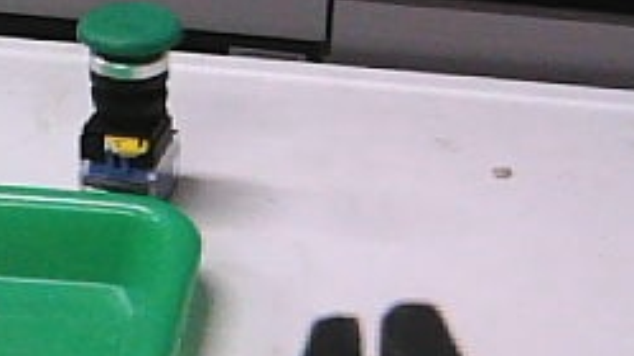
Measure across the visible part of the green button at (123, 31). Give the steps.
Actual size ≈ 3.8 cm
Edge pixels: (77, 31), (182, 31)
Size in the image = 182 - 77 = 105 px
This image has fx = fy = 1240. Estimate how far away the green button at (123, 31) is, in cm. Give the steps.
Depth = focal length * actual size / size in the image = 1240 * 3.8 / 105 = 44.9 cm
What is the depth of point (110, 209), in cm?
44.5
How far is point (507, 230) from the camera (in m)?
0.50
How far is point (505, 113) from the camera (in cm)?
59.4
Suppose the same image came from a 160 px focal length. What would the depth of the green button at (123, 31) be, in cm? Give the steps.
Depth = focal length * actual size / size in the image = 160 * 3.8 / 105 = 5.8 cm
